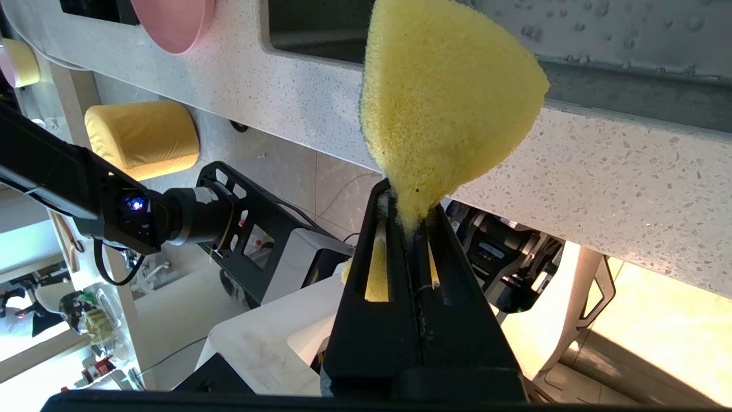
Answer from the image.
Question: In terms of distance to the camera, which is greater: the point at x=54, y=39 or the point at x=611, y=141? Answer in JSON.
Answer: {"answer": "point at x=54, y=39"}

Question: In terms of distance to the camera, which is greater: the point at x=106, y=20 or the point at x=529, y=211? Answer in JSON.
Answer: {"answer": "point at x=106, y=20"}

Question: In terms of distance to the camera, which is greater: the point at x=594, y=309 or the point at x=189, y=171? Answer in JSON.
Answer: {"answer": "point at x=189, y=171"}

